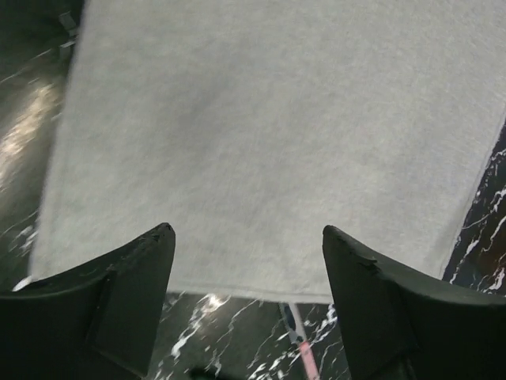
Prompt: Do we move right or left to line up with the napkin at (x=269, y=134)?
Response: right

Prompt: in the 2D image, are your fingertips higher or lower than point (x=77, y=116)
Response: lower

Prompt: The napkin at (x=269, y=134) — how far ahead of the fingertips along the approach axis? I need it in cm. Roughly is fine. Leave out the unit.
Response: 14

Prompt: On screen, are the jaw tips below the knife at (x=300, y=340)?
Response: no

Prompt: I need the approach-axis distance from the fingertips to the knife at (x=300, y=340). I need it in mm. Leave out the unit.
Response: 21

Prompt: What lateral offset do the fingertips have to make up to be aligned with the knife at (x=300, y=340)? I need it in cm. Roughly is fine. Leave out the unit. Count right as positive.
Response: 6

